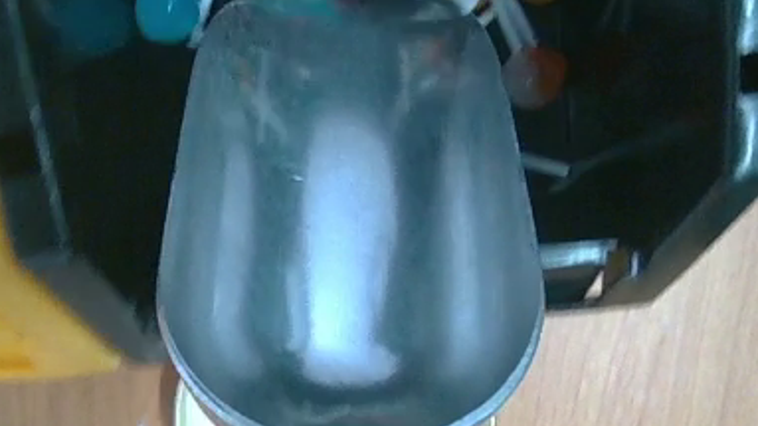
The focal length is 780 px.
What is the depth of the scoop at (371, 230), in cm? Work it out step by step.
Physical span ≈ 5.6 cm
Edge pixels: (165, 230), (533, 230)
Span in the image = 533 - 165 = 368 px
Distance from the camera = focal length * physical span / span in the image = 780 * 5.6 / 368 = 11.9 cm
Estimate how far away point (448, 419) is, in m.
0.106
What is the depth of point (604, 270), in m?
0.151
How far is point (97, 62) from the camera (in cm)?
13.9
